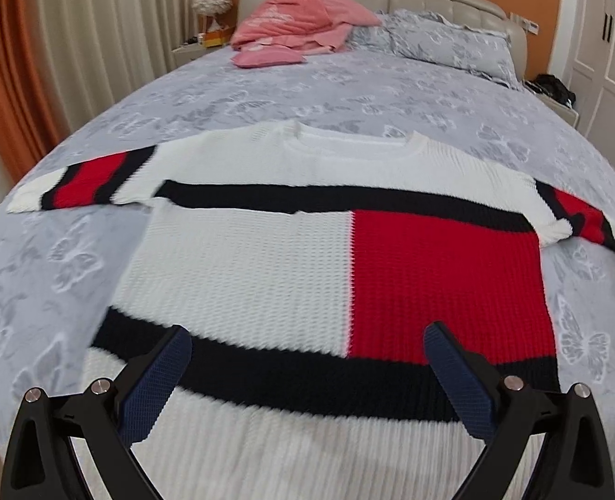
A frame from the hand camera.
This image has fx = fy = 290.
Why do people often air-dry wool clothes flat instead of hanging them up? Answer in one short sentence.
Drying wool flat keeps the wet fabric from stretching out of shape.

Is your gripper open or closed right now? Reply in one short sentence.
My gripper is open.

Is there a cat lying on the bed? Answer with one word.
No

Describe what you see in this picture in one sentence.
A white knit sweater with black stripes and red blocks is spread out on a bed with a grey butterfly-patterned cover, with pink fabric and pillows near the headboard and two gripper fingers in the foreground.

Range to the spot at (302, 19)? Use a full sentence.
The range from the camera to the spot at (302, 19) is 0.997 meters.

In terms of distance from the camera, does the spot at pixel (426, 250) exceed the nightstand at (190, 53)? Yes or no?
no

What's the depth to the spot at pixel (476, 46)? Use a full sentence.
Along the camera's viewing axis, the spot at pixel (476, 46) is 0.941 meters out.

